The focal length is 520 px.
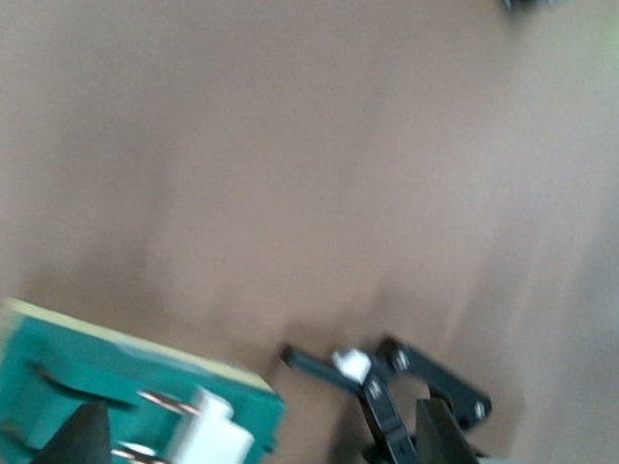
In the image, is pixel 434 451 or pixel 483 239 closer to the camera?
pixel 434 451

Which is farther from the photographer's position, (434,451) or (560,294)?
(560,294)

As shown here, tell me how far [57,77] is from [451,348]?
260 mm

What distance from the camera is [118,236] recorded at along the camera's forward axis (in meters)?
0.21

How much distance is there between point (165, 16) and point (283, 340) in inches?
6.21

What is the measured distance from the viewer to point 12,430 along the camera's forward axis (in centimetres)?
16.8

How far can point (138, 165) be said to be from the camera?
8.26 inches

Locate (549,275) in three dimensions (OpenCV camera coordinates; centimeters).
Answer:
(16.6, 3.0, 36.3)

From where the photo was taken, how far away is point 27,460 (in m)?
0.16

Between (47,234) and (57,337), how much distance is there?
43 millimetres

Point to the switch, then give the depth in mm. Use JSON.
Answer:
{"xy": [122, 413], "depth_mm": 178}

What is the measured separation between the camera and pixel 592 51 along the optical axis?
34.3 centimetres

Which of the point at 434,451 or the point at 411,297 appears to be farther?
the point at 411,297

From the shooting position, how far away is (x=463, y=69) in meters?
0.29

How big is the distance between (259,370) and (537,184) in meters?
0.21

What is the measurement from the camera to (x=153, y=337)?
22.7 cm

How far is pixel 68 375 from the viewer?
0.543 feet

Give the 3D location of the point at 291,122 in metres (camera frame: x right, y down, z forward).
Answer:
(-0.008, -0.051, 0.241)
